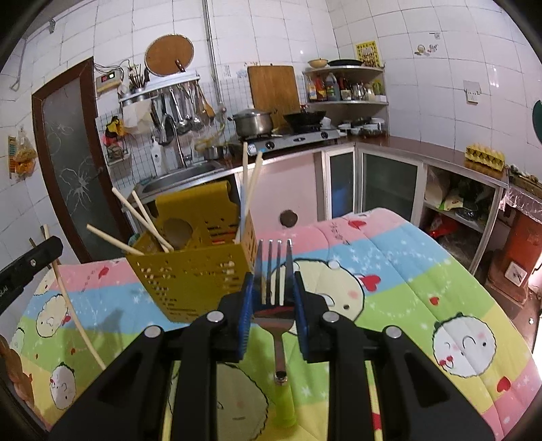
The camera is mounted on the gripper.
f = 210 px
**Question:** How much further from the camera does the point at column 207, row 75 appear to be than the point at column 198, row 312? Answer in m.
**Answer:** Approximately 0.98 m.

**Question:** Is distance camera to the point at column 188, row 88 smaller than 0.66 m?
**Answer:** No.

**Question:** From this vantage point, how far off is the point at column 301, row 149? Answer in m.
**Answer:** Approximately 1.22 m.

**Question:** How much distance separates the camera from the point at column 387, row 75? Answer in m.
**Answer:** Approximately 1.30 m.

